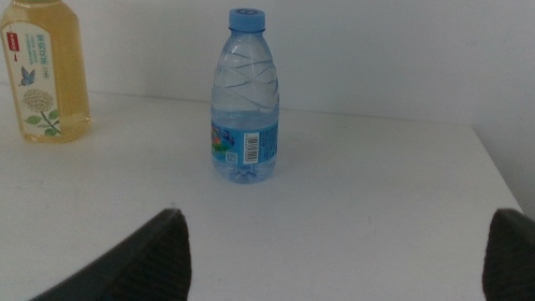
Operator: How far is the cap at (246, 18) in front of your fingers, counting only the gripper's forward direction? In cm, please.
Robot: about 32.5 centimeters
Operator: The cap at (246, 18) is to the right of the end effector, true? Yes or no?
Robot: no
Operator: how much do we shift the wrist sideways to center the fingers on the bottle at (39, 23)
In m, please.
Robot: left 0.266 meters
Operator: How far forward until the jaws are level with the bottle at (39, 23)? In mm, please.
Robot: about 361 millimeters
